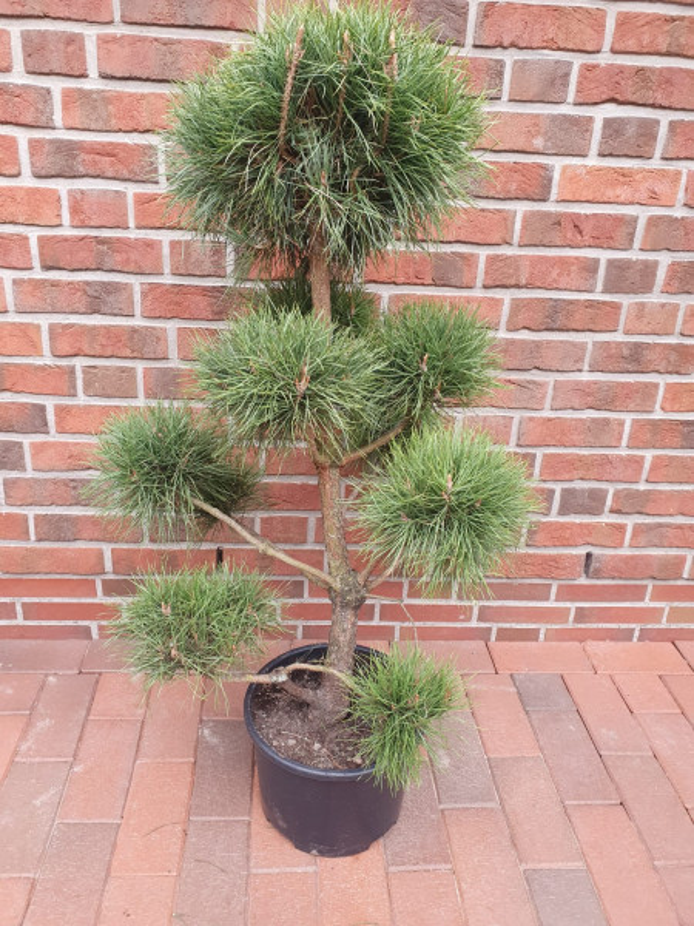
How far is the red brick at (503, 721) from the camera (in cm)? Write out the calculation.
Edge pixels: (486, 674), (514, 757)
Actual size ≈ 21.7 cm
Size in pixels = √((514 − 486)² + (757 − 674)²) = 88 px
Focal length ≈ 750 px
Distance = focal length × actual size ÷ size in pixels = 750 × 21.7 ÷ 88 = 184.9 cm
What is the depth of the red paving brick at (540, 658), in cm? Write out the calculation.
Edge pixels: (491, 658), (588, 658)
Actual size ≈ 27.2 cm
Size in pixels = 588 − 491 = 97 px
Distance = focal length × actual size ÷ size in pixels = 750 × 27.2 ÷ 97 = 210.3 cm
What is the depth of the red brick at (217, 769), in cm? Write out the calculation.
Edge pixels: (227, 719), (219, 819)
Actual size ≈ 22.5 cm
Size in pixels = √((227 − 219)² + (819 − 719)²) = 100 px
Distance = focal length × actual size ÷ size in pixels = 750 × 22.5 ÷ 100 = 168.8 cm
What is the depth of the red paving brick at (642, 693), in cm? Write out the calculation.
Edge pixels: (612, 674), (679, 713)
Actual size ≈ 20.2 cm
Size in pixels = √((679 − 612)² + (713 − 674)²) = 78 px
Distance = focal length × actual size ÷ size in pixels = 750 × 20.2 ÷ 78 = 194.2 cm
